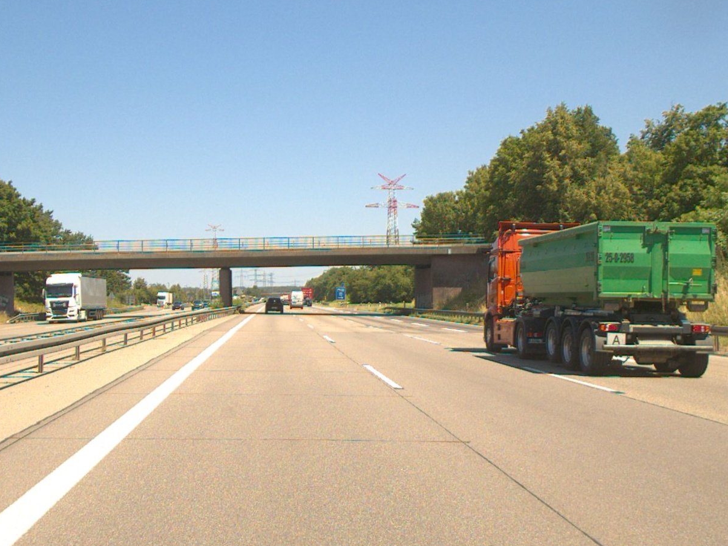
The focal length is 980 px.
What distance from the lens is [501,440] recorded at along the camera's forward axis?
10.9 m

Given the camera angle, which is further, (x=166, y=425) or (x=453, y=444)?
(x=166, y=425)

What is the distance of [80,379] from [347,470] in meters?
10.6

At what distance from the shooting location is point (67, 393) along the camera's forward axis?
15.3 meters

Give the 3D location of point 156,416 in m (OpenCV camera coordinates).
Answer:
(-2.68, 1.77, 12.46)

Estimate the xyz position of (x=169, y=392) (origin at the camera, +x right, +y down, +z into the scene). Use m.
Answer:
(-3.12, 1.83, 15.49)

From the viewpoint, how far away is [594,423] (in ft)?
41.2

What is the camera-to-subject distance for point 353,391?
53.4ft

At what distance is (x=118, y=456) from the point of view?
9.29 metres

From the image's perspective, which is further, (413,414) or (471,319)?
(471,319)

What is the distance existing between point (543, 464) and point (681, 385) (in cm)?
1010

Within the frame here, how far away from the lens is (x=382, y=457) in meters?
9.55

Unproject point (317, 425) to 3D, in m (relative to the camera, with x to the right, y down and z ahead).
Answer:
(-0.57, 1.76, 11.81)

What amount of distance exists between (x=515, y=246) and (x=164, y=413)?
17751 mm

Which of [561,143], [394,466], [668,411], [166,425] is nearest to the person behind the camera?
[394,466]

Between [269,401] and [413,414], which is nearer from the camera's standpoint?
[413,414]

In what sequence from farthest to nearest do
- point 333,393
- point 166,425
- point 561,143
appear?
1. point 561,143
2. point 333,393
3. point 166,425

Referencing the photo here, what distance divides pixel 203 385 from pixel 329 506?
33.3 ft

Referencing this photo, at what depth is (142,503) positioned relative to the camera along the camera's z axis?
7.21 metres

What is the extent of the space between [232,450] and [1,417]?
4046 mm

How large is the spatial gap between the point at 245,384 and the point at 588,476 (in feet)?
31.1

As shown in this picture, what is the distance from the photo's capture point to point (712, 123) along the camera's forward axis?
77.5 metres

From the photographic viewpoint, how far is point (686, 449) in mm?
10428
